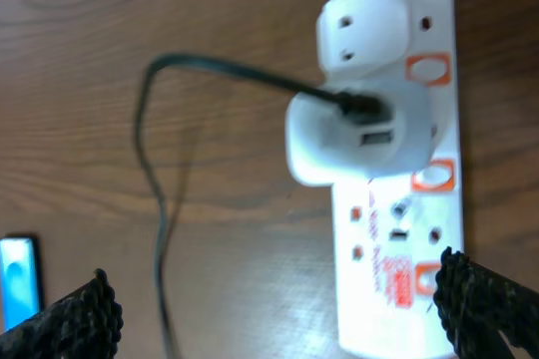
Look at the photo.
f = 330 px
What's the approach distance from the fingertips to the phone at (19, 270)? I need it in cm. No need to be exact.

22 centimeters along the approach axis.

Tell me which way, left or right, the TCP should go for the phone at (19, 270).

Looks like left.

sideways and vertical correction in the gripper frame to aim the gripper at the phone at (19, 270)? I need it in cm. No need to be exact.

Go 28 centimeters left and 18 centimeters down.

